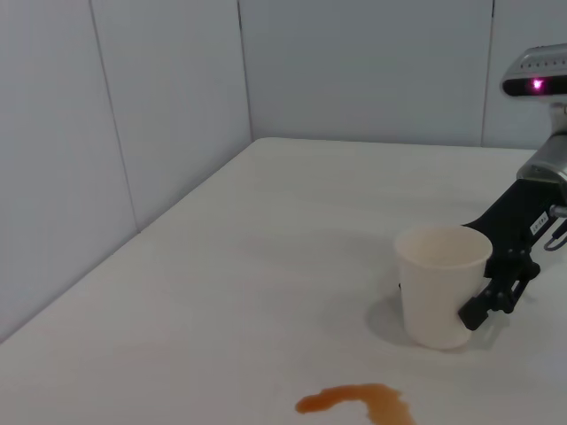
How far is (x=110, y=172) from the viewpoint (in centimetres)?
60.6

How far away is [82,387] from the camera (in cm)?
42.1

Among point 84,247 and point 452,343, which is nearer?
point 452,343

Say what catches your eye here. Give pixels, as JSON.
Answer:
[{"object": "pink light", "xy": [537, 82]}]

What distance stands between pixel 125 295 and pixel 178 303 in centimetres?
5.8

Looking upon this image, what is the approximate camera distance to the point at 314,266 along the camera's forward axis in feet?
1.86

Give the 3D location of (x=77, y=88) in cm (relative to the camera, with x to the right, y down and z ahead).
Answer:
(-20.0, -12.7, 54.5)

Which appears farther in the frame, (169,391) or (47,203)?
(47,203)

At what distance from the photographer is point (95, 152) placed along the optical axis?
0.58 m

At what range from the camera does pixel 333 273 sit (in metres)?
0.55

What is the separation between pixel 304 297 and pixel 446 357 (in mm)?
144

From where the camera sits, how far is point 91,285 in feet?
1.81

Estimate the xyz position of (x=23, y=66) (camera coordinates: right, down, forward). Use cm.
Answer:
(-22.3, -13.0, 47.8)

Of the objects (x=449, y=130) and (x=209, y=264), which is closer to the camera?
(x=209, y=264)

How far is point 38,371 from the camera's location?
0.44 metres

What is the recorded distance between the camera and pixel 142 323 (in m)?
0.49

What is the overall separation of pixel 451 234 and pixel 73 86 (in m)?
0.39

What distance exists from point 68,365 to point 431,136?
26.41 inches
